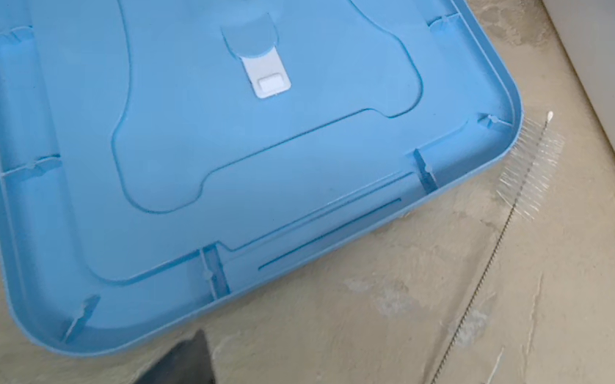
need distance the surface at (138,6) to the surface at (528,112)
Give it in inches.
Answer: 9.0
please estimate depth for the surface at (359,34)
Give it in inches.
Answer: 11.1
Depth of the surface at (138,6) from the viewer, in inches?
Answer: 11.5
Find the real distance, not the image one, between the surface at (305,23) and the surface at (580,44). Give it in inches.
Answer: 6.4
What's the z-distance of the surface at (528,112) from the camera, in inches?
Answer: 10.5
